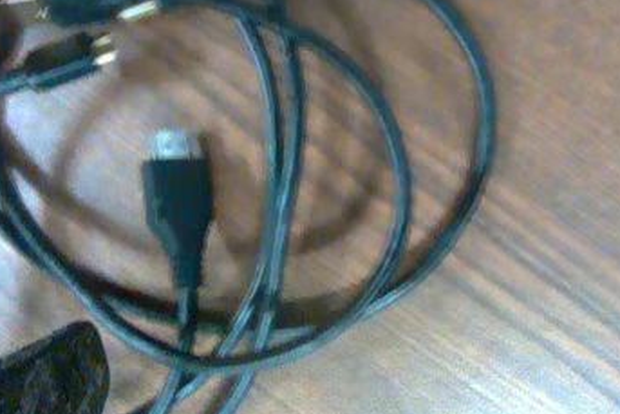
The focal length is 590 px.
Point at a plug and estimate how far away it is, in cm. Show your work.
Location: (176, 170)
Edges: (171, 131), (188, 288)
Size in pixels = sqrt((188 - 171)^2 + (288 - 131)^2) = 158 px
Physical size: about 5.4 cm
Depth = focal length * physical size / size in pixels = 590 * 5.4 / 158 = 20.2 cm
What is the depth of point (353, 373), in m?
0.200
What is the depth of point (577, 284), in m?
0.197
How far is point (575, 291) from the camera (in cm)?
19.7
